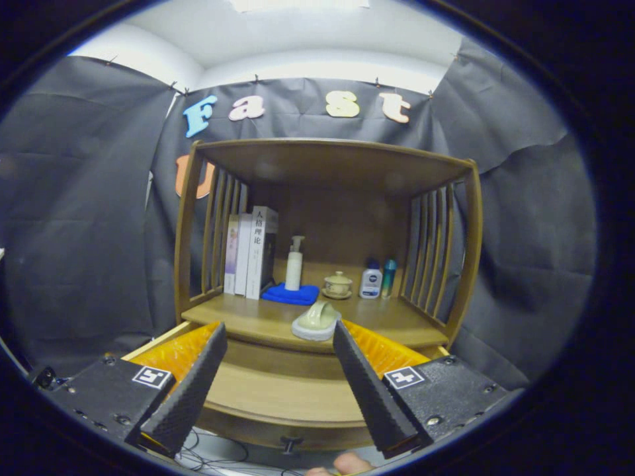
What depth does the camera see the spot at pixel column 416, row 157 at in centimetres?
about 34.9 centimeters
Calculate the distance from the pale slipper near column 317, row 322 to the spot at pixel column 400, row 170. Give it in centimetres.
about 39.4 centimeters
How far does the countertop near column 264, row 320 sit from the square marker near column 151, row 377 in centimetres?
about 36.5 centimeters
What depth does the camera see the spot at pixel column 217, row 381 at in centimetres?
about 27.1 centimeters
